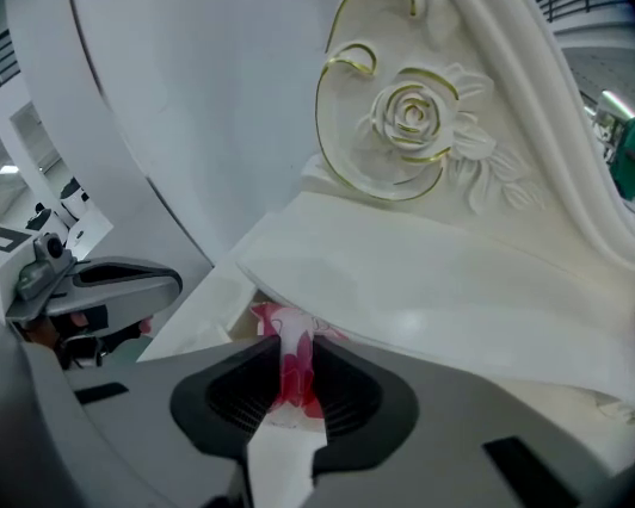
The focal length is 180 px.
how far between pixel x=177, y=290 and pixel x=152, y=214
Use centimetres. 82.5 centimeters
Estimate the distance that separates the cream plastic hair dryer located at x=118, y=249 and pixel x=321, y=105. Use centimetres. Cream plastic hair dryer not found
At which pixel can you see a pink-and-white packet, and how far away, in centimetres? x=285, y=340, 10.3 centimeters
